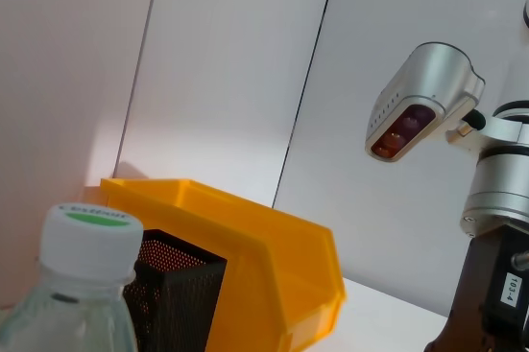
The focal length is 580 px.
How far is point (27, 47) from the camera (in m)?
0.45
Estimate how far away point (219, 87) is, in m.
0.70
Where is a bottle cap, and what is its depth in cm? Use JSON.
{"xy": [92, 242], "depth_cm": 18.2}
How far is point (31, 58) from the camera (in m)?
0.46
